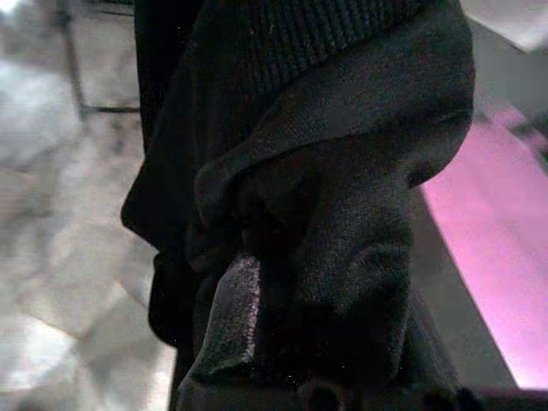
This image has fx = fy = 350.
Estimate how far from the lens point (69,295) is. I'd estimate 73.3 cm.
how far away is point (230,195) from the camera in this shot The camera is 7.3 cm from point (230,195).
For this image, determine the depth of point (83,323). 70.9 cm, roughly.
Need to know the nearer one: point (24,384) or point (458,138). That would be point (458,138).
